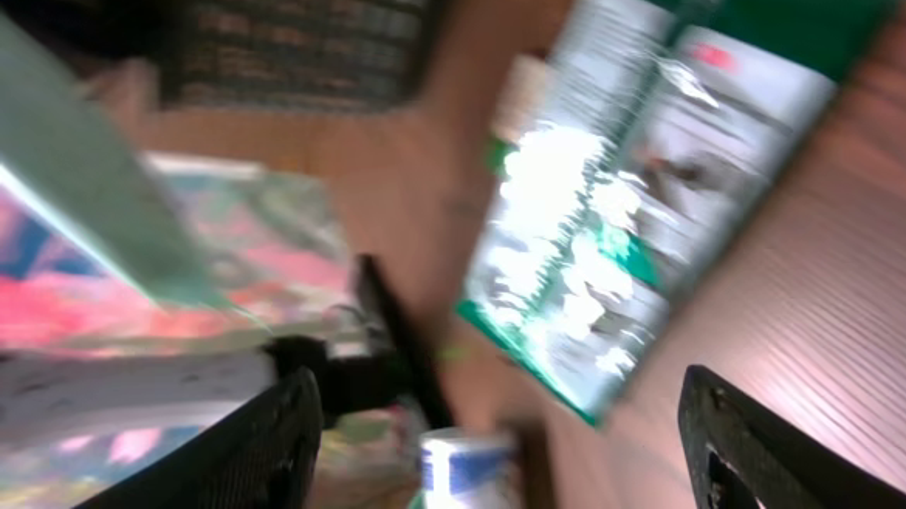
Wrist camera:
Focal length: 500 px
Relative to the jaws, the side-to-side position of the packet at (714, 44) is 4 inches right.
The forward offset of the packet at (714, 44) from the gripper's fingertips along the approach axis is 7 inches.
